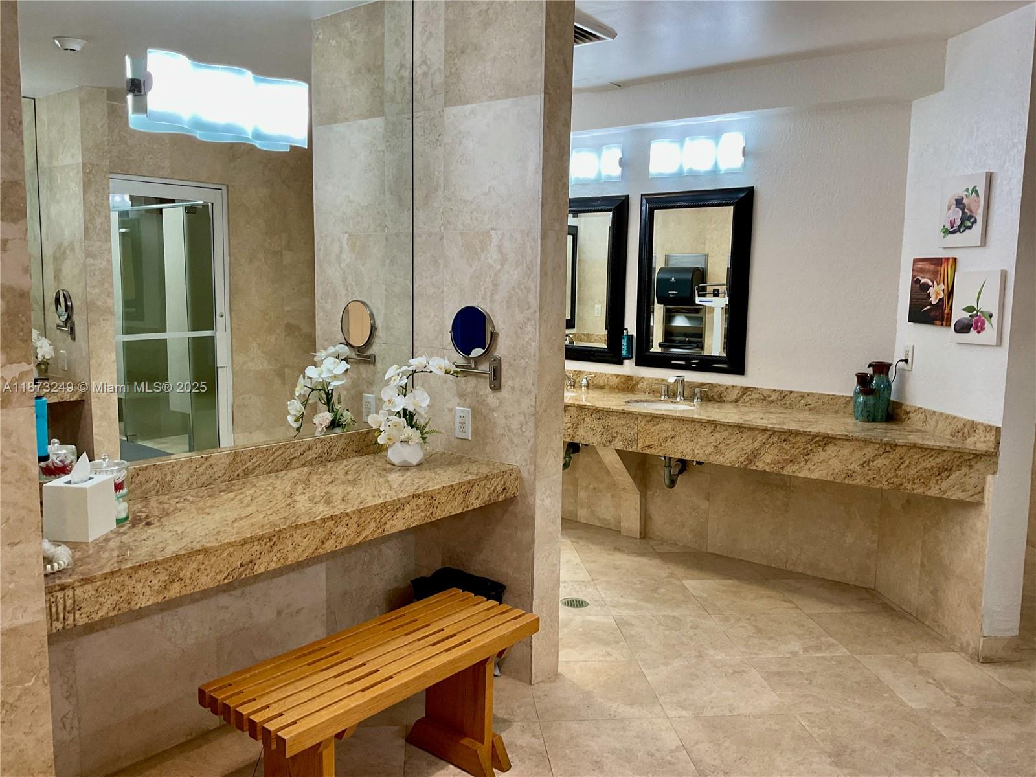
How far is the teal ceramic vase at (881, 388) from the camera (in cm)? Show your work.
Edges: (880, 361), (880, 422)
True size ≈ 29.3 cm
Size in the image = 422 - 361 = 61 px
Focal length ≈ 870 px
Depth = focal length × true size / size in the image = 870 × 29.3 / 61 = 417.9 cm
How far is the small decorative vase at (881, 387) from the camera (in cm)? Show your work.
Edges: (880, 361), (880, 422)
True size ≈ 29.2 cm
Size in the image = 422 - 361 = 61 px
Depth = focal length × true size / size in the image = 870 × 29.2 / 61 = 416.5 cm
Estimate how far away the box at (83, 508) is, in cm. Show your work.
Edges: (42, 508), (116, 508)
True size ≈ 19.4 cm
Size in the image = 116 - 42 = 74 px
Depth = focal length × true size / size in the image = 870 × 19.4 / 74 = 228.1 cm
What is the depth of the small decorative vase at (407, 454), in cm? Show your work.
Edges: (386, 454), (424, 454)
True size ≈ 14.4 cm
Size in the image = 424 - 386 = 38 px
Depth = focal length × true size / size in the image = 870 × 14.4 / 38 = 329.7 cm
